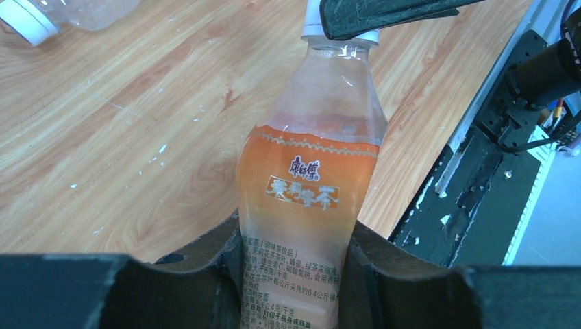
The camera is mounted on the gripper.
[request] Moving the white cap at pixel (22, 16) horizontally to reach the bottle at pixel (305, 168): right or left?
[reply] right
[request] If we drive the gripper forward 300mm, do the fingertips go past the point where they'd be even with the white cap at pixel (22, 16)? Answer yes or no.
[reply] yes
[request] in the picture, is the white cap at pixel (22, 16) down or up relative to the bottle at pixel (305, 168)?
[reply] up
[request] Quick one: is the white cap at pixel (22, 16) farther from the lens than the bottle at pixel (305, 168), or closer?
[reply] farther
